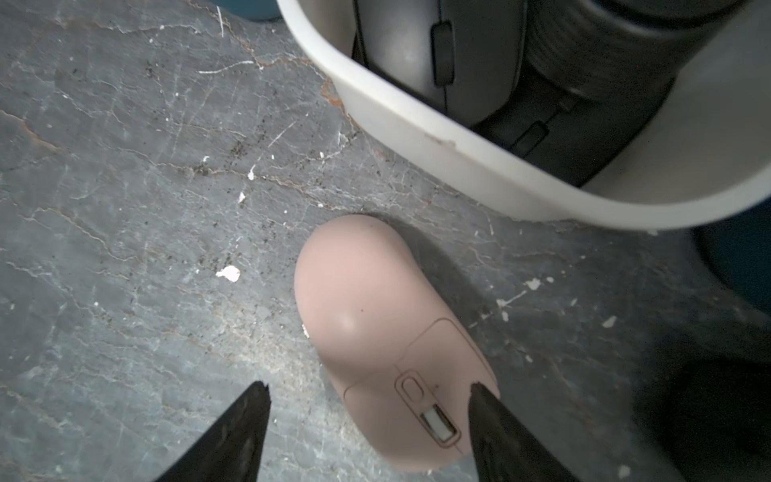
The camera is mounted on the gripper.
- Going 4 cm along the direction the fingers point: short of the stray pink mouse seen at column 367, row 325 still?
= no
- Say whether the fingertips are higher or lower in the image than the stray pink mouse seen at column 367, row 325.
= lower
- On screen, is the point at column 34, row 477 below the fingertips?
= yes
